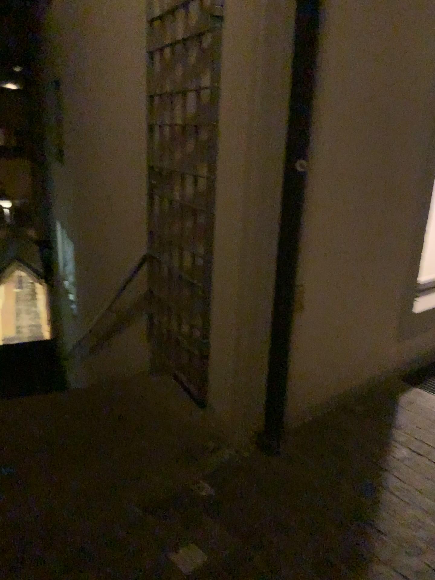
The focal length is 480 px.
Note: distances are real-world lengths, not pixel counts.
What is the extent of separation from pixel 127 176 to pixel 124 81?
2.42ft

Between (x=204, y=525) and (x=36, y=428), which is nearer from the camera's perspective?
(x=204, y=525)

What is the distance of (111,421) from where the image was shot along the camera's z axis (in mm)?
2326

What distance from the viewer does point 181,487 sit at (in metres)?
1.91

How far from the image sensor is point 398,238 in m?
2.47

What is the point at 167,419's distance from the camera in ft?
7.80

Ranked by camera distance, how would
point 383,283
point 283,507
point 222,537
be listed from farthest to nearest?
1. point 383,283
2. point 283,507
3. point 222,537

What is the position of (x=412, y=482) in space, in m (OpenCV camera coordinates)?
(0.82, 0.83, 2.01)

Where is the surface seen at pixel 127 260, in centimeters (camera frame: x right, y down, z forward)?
(-78, -20, 418)

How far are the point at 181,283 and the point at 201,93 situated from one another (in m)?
1.04

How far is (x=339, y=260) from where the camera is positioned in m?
2.19

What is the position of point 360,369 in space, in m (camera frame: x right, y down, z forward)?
(0.76, 0.46, 2.56)

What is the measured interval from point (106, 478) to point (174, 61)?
6.95 feet

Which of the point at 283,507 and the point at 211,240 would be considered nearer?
the point at 283,507

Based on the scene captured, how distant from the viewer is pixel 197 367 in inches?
103

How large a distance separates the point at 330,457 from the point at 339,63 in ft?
5.41

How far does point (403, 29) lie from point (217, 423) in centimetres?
193

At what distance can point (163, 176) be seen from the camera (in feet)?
9.67

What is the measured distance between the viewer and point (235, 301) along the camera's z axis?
6.91ft

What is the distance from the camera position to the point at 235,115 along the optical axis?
1.96m

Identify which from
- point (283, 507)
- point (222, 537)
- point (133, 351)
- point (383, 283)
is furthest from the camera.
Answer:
point (133, 351)

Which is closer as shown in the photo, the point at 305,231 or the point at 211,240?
the point at 305,231

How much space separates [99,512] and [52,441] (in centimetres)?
50
